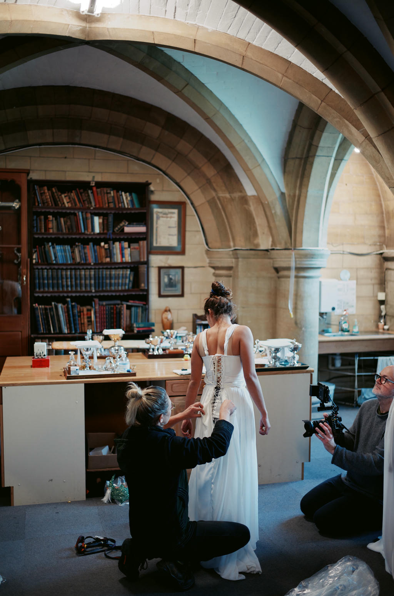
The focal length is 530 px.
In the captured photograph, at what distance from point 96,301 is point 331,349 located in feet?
10.1

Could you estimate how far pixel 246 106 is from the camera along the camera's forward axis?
18.0ft

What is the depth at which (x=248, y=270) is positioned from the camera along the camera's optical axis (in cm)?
680

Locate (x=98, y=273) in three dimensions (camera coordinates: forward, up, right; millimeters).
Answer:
(6828, 317, -1261)

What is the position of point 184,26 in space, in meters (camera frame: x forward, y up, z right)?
(4.47, 2.27, -0.11)

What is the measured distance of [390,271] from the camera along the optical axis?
7.57 metres

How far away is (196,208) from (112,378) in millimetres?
3588

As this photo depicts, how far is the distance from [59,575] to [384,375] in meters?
2.22

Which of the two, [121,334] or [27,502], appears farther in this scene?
[121,334]

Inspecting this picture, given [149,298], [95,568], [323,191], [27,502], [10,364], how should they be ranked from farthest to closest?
1. [149,298]
2. [323,191]
3. [10,364]
4. [27,502]
5. [95,568]

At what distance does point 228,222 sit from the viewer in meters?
6.88

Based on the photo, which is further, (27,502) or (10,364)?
(10,364)

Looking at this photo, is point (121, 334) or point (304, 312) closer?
point (121, 334)

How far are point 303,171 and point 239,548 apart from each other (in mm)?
4077

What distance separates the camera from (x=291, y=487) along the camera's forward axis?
14.4 ft

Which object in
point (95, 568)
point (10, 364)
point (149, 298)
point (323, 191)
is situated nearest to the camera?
point (95, 568)

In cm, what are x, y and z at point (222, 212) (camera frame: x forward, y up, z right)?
(690, 110, 34)

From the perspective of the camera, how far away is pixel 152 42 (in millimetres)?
4523

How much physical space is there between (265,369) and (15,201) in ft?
12.1

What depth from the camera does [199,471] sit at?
10.5 ft

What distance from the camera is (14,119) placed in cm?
638

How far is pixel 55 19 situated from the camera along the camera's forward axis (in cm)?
441

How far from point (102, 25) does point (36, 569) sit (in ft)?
13.6
